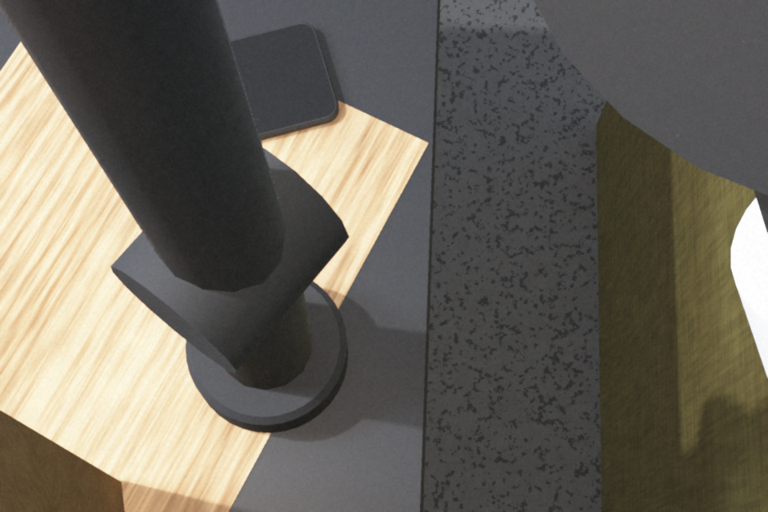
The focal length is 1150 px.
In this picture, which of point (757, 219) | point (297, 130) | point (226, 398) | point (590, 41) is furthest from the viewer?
point (297, 130)

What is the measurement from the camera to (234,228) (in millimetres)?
421

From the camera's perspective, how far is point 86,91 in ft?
1.023

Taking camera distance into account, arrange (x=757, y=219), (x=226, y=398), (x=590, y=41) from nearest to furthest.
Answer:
(x=590, y=41) < (x=757, y=219) < (x=226, y=398)

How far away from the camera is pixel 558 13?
0.196 metres

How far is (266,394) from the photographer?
658mm

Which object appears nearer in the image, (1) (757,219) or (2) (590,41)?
(2) (590,41)

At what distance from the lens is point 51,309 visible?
2.328 ft

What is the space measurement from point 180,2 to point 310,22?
0.488 meters

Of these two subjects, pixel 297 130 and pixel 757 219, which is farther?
pixel 297 130

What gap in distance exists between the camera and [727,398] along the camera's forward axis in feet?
2.823

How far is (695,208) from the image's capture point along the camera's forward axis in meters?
0.977

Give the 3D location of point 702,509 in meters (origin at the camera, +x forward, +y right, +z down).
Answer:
(0.916, 0.253, 0.202)

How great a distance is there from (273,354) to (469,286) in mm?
851

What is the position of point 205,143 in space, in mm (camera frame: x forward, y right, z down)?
(356, -55, -35)

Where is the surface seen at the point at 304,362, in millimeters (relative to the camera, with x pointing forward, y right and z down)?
(654, -45, 61)

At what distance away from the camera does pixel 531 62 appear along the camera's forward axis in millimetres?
1518

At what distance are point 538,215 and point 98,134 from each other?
45.02 inches

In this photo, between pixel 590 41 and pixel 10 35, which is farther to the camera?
pixel 10 35

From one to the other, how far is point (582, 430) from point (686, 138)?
3.942ft

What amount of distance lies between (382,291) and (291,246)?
0.762 ft

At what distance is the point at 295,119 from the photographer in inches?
29.19

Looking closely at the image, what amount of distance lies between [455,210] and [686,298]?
50.0cm
